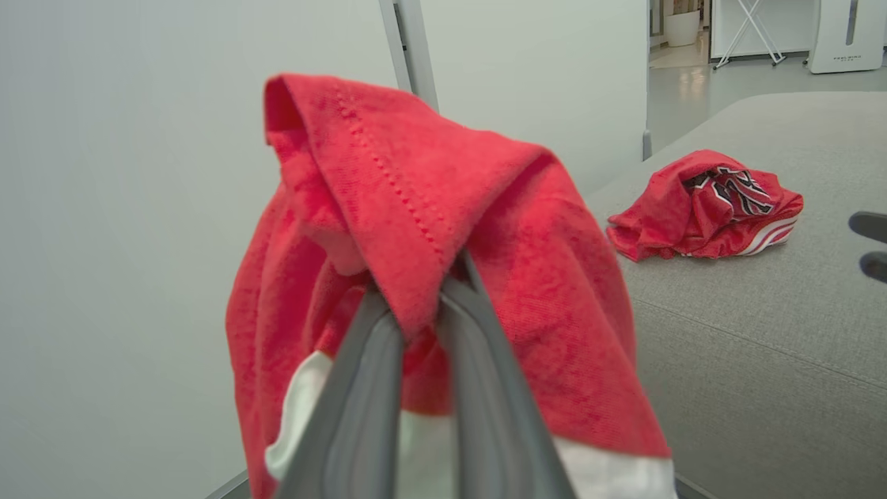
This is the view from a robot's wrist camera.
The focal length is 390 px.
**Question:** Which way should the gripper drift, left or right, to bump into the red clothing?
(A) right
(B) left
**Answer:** (A)

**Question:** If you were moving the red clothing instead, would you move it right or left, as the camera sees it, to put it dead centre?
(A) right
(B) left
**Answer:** (B)

